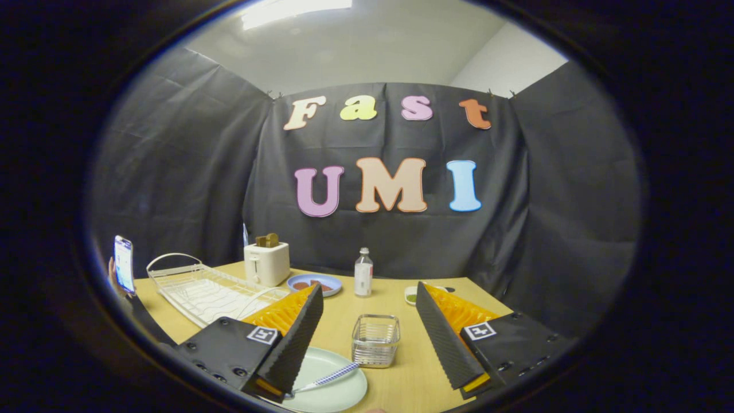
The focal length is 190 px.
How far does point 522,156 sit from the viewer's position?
0.73 m

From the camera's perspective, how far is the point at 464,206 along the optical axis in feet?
2.74

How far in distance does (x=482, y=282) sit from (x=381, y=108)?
1.24m

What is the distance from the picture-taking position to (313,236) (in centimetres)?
98.3

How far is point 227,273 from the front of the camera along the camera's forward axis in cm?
61.4

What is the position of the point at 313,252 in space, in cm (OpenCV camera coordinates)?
(-31.7, 24.4, 97.9)

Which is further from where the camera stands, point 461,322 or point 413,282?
point 413,282

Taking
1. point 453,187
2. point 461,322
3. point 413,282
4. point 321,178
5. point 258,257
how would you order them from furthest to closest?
point 321,178 → point 453,187 → point 413,282 → point 258,257 → point 461,322

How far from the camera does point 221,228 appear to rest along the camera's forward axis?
82.0 cm

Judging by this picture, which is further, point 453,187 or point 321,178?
point 321,178

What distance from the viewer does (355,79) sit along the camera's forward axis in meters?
1.02

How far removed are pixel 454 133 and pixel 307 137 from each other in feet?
2.81

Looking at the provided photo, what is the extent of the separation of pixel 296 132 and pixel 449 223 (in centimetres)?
107.0

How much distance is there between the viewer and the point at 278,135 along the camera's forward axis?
1003mm

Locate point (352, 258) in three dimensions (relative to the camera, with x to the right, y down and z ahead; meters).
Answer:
(-0.097, 0.265, 0.949)

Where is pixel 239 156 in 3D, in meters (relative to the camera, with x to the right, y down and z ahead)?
(-0.816, -0.406, 0.903)

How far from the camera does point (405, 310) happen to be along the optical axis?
0.46m

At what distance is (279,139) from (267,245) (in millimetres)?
796

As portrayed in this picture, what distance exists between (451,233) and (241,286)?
3.083ft

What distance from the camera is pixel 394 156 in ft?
3.05

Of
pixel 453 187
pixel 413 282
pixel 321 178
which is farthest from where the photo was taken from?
pixel 321 178

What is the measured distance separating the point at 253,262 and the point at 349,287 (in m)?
0.37

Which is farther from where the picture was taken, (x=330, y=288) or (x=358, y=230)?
(x=358, y=230)
